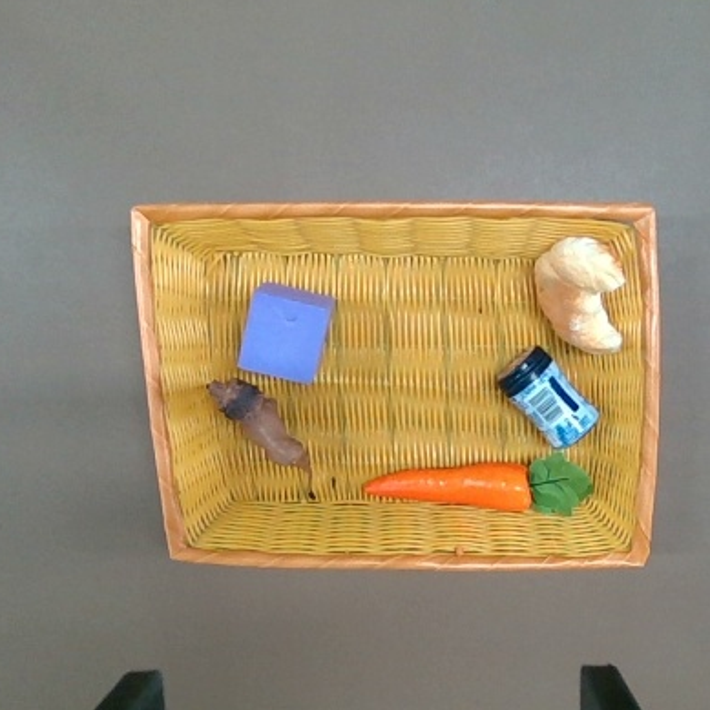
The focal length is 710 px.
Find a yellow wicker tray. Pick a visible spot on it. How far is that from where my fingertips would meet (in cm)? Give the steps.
Where the fingertips would meet: at (375, 678), depth ≈ 16.4 cm
Yellow wicker tray: at (431, 285), depth ≈ 59.0 cm
Ahead = object depth - fingertip depth = 59.0 - 16.4 = 42.6 cm
Right of the fingertips ≈ 1.9 cm
Down from the fingertips ≈ -17.3 cm
Straight-line distance = √(ahead² + right² + down²) = √(42.6² + 1.9² + (-17.3)²) = 46.0 cm
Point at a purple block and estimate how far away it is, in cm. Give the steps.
Pixel: (285, 327)
Opposite edges: (275, 377), (296, 290)
Apparent span = √((296 - 275)² + (377 - 290)²) = 89 px
Physical span ≈ 6.9 cm
Distance = focal length × physical span / apparent span = 710 × 6.9 / 89 = 55.0 cm
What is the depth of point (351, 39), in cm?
55.9
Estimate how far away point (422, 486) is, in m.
0.606
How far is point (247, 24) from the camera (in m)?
0.559
